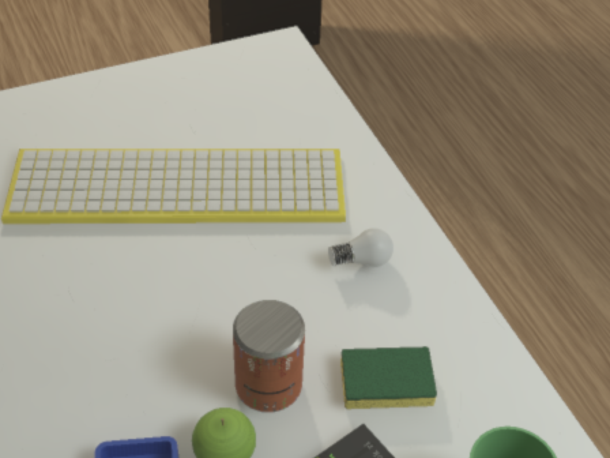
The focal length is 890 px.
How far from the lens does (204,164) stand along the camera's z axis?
1198 millimetres

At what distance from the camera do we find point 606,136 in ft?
7.30

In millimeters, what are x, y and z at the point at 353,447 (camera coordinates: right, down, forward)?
(50, 227, 924)

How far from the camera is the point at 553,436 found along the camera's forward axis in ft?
3.13

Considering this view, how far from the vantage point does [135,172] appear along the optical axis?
1.19m

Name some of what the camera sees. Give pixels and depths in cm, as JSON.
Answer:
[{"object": "sponge", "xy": [387, 378], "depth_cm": 96.8}, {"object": "keyboard", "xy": [176, 186], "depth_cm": 116.8}, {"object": "bulb", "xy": [364, 250], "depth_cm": 107.6}, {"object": "can", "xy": [268, 355], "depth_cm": 88.4}]

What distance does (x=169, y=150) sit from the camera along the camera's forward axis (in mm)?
1214

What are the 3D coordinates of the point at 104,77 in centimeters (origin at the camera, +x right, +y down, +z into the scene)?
(-30.0, -22.7, 134.3)

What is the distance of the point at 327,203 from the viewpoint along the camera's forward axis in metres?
1.16

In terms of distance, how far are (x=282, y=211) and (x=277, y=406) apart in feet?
0.94

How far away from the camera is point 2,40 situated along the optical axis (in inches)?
94.81

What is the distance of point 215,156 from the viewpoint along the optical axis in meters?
1.21
